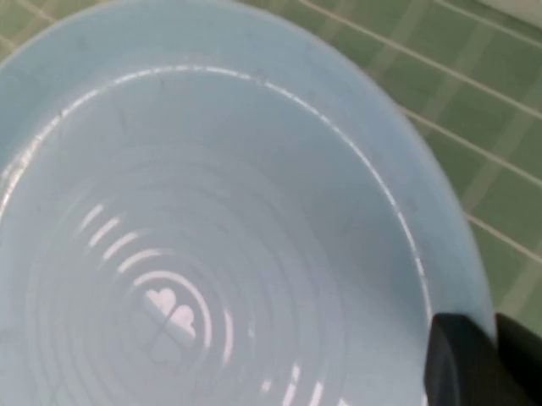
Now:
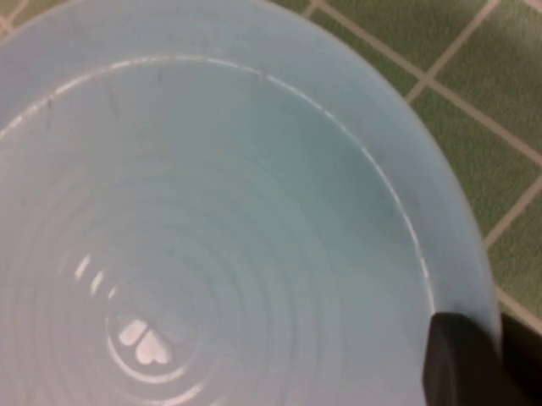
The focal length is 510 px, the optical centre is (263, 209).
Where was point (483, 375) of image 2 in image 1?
on the gripper
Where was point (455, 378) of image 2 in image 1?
on the gripper
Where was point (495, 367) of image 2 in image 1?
on the gripper
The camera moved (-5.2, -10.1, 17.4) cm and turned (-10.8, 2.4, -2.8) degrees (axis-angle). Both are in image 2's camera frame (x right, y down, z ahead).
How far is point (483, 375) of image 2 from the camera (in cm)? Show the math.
In image 1: it moves with the camera, so can't triangulate
Depth by eye ≈ 8.5 cm
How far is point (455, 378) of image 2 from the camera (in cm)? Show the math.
In image 1: it moves with the camera, so can't triangulate
Depth by eye ≈ 8.5 cm
